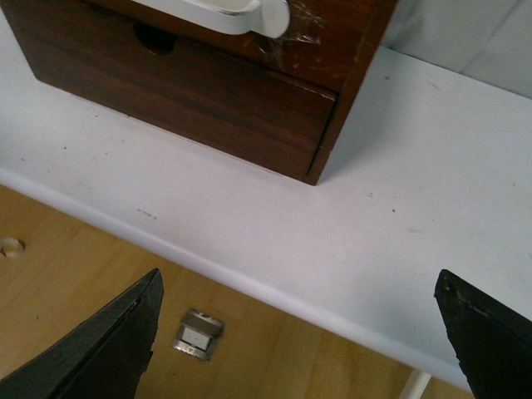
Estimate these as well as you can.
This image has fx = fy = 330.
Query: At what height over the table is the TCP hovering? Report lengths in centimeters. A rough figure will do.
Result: 18 cm
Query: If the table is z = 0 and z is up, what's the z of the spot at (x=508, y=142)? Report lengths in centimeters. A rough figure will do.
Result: 0 cm
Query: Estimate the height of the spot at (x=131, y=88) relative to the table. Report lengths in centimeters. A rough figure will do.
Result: 5 cm
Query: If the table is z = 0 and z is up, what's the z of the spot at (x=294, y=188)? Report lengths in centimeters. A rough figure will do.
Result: 0 cm
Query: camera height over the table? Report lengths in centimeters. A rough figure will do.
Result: 27 cm
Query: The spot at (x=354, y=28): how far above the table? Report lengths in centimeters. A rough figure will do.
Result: 17 cm
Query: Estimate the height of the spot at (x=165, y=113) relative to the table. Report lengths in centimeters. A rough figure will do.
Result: 3 cm
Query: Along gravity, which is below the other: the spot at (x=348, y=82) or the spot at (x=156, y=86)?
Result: the spot at (x=156, y=86)
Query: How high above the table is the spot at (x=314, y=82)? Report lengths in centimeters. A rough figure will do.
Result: 12 cm
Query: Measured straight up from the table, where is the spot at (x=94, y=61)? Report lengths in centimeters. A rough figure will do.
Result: 6 cm
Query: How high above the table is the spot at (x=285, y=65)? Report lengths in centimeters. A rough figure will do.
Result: 13 cm
